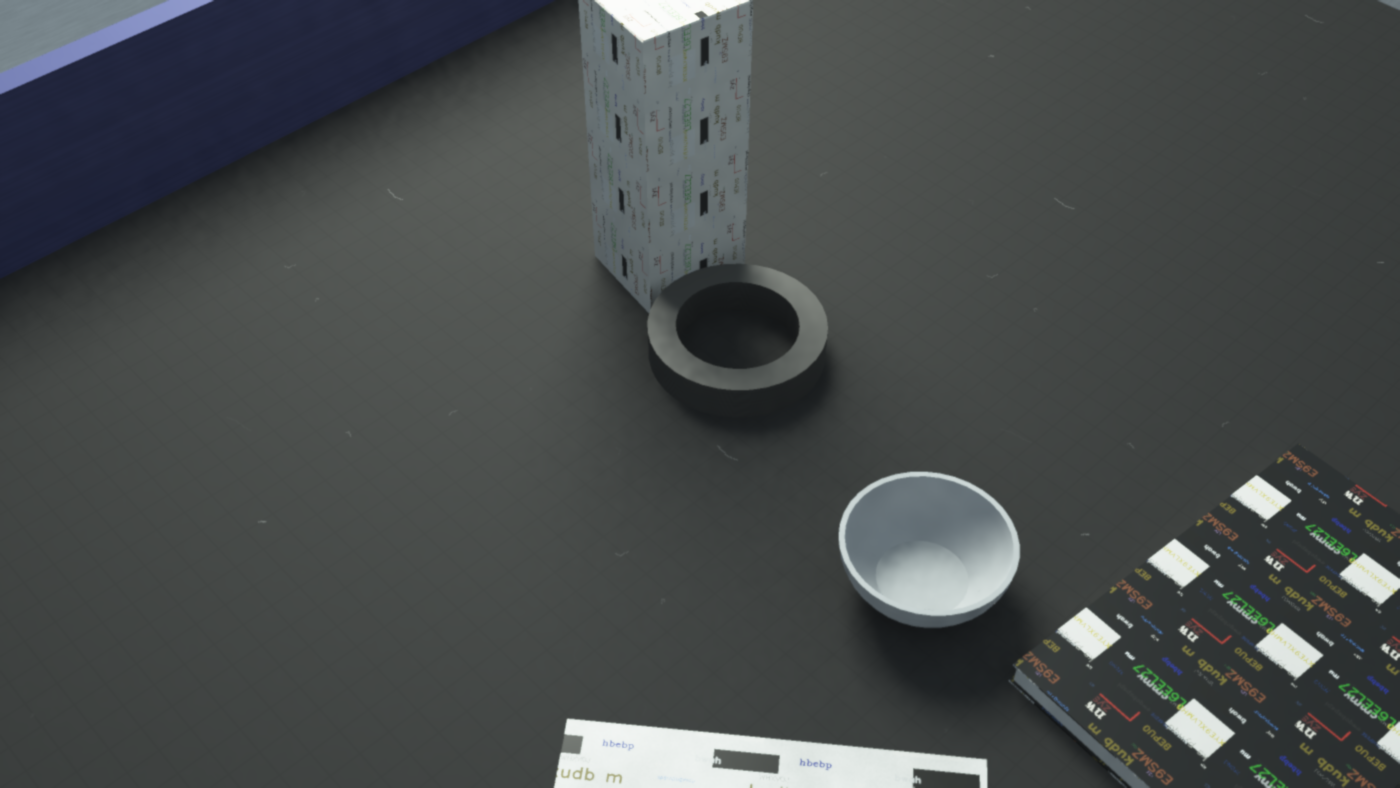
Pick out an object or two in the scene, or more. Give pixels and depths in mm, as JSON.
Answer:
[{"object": "box", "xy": [667, 135], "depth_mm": 868}]

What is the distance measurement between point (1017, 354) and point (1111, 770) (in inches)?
11.32

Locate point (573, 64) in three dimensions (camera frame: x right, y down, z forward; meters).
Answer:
(-0.096, -0.251, 1.149)

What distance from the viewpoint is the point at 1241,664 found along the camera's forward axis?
2.519 feet

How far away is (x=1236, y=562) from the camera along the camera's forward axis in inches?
31.95

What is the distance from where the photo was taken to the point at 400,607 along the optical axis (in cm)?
80.9

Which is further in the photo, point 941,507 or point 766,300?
point 766,300

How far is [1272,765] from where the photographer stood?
729mm

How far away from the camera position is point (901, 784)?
0.74 meters

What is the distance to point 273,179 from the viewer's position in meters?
1.05

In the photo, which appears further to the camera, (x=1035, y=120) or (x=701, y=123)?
(x=1035, y=120)

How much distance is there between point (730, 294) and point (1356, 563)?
395 millimetres

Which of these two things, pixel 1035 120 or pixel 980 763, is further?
pixel 1035 120

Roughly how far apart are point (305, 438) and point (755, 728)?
1.065 ft

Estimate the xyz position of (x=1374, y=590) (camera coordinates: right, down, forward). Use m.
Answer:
(0.357, 0.104, 0.799)

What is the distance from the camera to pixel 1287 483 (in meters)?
0.85

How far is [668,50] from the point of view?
32.56 inches

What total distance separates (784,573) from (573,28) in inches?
21.42
